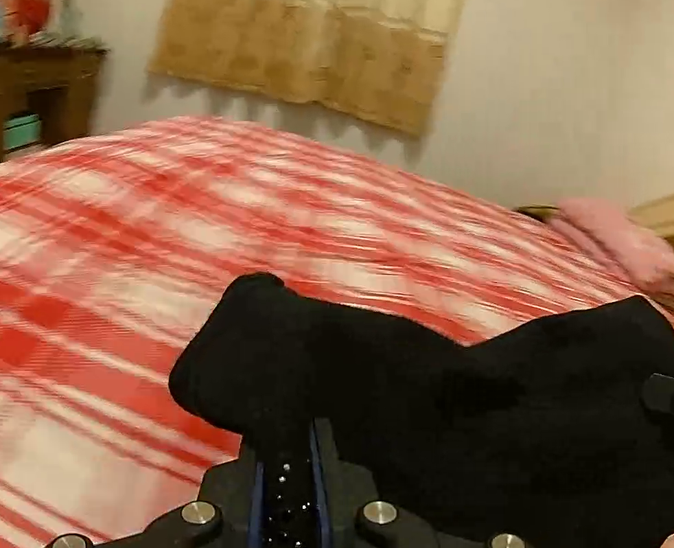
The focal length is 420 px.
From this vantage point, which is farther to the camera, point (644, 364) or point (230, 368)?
point (644, 364)

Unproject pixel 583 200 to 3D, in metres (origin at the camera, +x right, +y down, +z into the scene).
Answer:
(0.985, -0.313, 1.465)

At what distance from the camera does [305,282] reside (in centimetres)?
41.7

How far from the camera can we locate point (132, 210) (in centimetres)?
42.0

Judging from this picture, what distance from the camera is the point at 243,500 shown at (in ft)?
0.258

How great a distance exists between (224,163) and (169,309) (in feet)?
1.617

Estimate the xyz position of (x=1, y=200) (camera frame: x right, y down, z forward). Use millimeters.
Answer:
(-333, -87, 325)

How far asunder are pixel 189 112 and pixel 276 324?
94.26 inches

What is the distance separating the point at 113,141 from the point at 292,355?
2.226ft

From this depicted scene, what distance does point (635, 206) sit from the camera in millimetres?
1761

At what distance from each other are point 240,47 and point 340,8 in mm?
566

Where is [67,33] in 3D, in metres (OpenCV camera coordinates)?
(-1.496, -1.486, 1.823)

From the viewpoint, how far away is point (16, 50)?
4.073 ft

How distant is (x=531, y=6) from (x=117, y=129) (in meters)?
2.550

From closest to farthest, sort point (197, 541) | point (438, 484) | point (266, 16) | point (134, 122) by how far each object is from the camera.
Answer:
point (197, 541), point (438, 484), point (266, 16), point (134, 122)

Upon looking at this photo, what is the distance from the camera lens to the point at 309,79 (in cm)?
202.2

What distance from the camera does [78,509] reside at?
0.138 meters

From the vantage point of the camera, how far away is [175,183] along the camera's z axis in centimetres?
54.0

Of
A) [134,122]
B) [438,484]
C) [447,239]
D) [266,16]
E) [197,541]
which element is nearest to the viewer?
[197,541]

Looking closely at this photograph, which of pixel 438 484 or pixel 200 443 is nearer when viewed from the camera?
pixel 438 484

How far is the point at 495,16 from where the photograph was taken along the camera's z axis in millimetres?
1956

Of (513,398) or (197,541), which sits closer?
(197,541)

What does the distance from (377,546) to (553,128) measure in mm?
2645
